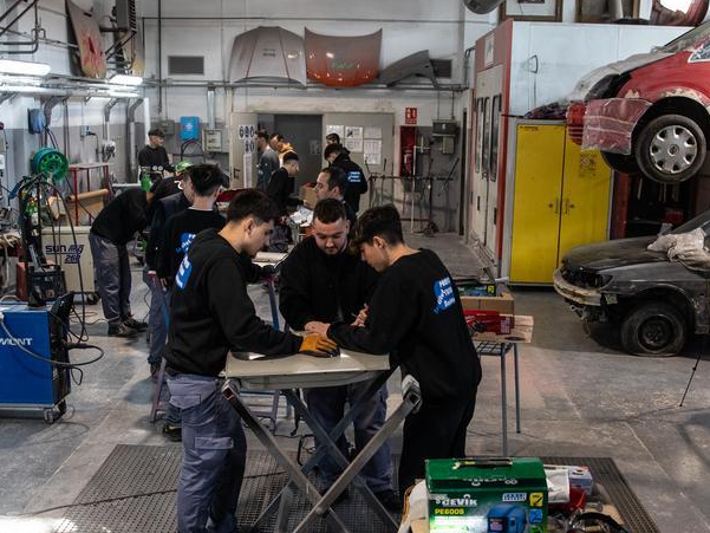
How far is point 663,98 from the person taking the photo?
8.78 m

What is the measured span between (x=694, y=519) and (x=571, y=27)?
837 centimetres

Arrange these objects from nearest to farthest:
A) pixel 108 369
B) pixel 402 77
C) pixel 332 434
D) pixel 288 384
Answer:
pixel 288 384
pixel 332 434
pixel 108 369
pixel 402 77

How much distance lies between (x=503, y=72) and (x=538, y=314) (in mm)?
3546

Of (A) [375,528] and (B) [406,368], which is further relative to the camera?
(A) [375,528]

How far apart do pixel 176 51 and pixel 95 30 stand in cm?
299

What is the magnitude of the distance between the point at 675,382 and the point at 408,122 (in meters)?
11.3

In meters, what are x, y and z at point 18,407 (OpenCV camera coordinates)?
(-2.51, 1.05, 6.89)

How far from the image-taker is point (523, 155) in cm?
1192

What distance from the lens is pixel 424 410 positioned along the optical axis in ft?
14.1

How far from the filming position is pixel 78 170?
1470 cm

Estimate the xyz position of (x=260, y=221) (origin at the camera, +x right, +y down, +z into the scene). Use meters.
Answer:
(-0.44, -0.21, 4.40)

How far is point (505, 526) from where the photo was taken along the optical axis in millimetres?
2999

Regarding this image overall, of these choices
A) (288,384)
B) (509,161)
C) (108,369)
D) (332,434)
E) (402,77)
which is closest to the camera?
(288,384)

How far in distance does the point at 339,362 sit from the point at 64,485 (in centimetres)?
254

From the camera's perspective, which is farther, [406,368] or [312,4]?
[312,4]

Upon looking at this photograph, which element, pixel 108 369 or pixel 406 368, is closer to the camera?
pixel 406 368

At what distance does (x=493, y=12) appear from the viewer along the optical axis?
18842mm

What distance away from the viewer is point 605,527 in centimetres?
318

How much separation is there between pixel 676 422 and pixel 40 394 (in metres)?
4.82

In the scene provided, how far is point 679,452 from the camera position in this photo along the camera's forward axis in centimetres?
647

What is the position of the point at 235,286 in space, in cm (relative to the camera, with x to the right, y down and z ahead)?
(-54, 9, 423)

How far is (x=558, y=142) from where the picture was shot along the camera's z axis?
1181cm
